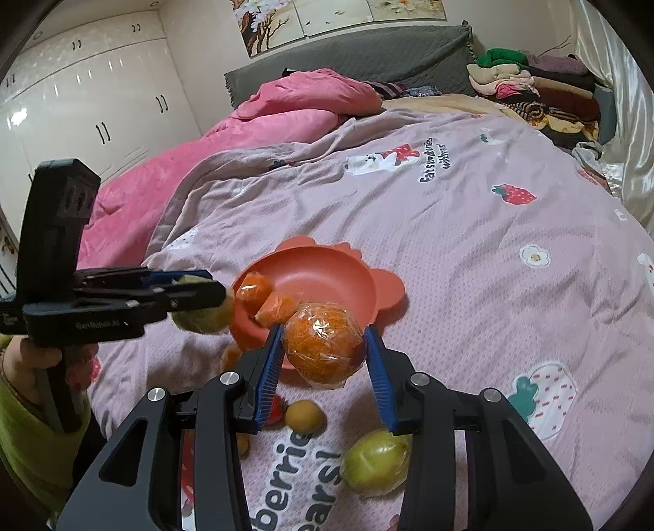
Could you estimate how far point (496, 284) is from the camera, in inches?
Roughly 7.1 inches.
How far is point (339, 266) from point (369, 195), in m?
0.137 meters
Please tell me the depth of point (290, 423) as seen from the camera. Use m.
Roughly 0.148 meters from the viewpoint.
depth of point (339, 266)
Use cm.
I'd estimate 24.8 centimeters.
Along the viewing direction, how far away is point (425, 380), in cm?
It's 7.4 centimeters away.
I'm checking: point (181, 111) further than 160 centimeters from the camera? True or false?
True.
